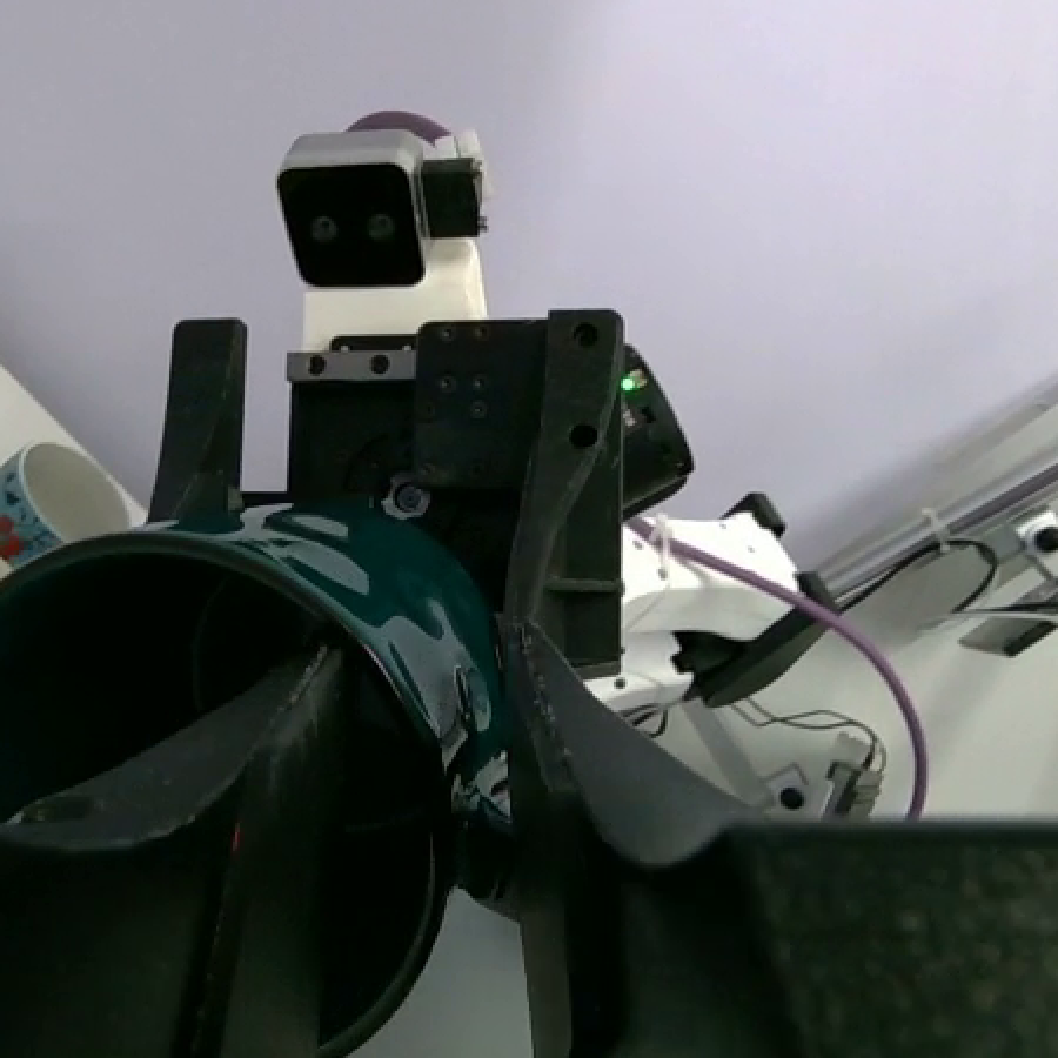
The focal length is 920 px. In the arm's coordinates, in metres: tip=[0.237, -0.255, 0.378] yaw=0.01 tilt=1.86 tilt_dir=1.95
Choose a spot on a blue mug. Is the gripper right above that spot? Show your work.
Blue mug: at (29, 509)
Where the gripper would land: (430, 637)
Offset right in the picture ≈ -0.058 m
Offset up in the picture ≈ 0.333 m
Picture right, in the arm's axes = (cos(yaw), sin(yaw)) = (cos(0.01), sin(0.01)) = (1.000, 0.010)
Picture up, in the arm's axes = (-sin(yaw), cos(yaw)) = (-0.010, 1.000)
Move = offset right × picture right + offset up × picture up = -0.058 × (1.000, 0.010) + 0.333 × (-0.010, 1.000) = (-0.061, 0.332) m
New position = tip + move = (0.237, -0.255) + (-0.061, 0.332) = (0.176, 0.077) m
Length of the move = √((-0.061)² + 0.332²) = 0.338 m
Lined up (within 0.02 m)? 0.338 ≥ 0.02, so no
